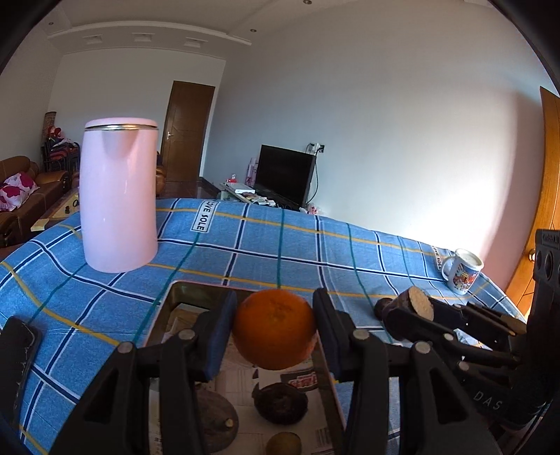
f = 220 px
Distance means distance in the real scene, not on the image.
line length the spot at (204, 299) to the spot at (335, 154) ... 164 centimeters.
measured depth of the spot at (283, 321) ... 10 centimeters.
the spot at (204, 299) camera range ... 22 centimeters.
